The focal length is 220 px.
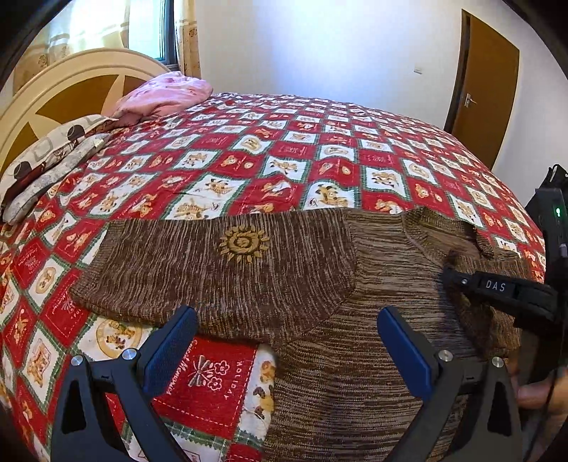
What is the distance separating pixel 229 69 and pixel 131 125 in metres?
1.540

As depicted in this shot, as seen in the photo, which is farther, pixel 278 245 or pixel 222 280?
pixel 278 245

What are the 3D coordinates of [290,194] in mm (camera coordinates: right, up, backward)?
(6, 72, -303)

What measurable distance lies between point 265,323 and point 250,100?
1.135 m

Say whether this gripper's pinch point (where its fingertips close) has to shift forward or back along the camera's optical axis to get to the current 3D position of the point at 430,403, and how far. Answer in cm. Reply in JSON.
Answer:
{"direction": "back", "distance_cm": 9.0}

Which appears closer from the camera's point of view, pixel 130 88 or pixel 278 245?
pixel 278 245

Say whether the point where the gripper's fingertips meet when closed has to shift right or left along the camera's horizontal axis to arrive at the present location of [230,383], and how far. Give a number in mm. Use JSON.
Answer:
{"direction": "left", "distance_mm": 43}

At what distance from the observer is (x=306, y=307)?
18.3cm

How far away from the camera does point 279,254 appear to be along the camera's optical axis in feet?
0.747

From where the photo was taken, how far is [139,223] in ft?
0.809

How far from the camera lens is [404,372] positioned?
0.230 ft

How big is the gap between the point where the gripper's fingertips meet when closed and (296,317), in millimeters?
51

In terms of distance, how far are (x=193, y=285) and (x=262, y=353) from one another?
3.65 inches

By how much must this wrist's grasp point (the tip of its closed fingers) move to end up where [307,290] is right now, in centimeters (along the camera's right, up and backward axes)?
(1.9, -0.6, -6.5)

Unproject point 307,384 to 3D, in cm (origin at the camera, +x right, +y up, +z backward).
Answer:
(1.6, -10.1, -13.5)

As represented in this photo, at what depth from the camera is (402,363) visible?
74mm

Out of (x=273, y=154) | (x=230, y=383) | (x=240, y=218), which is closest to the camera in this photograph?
(x=230, y=383)

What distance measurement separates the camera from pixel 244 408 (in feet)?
0.405

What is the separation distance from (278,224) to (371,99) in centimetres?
212.9

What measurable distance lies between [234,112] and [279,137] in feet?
1.181

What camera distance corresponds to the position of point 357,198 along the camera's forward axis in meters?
0.311

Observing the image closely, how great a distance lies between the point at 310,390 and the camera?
0.432ft

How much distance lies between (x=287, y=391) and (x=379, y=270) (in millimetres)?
146

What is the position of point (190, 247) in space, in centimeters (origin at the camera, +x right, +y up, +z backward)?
(-10.8, -0.3, -23.0)

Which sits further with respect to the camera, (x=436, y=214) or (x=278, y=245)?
(x=436, y=214)

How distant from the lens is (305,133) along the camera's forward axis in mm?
533

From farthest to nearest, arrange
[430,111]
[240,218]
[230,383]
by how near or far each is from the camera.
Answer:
[430,111] → [240,218] → [230,383]
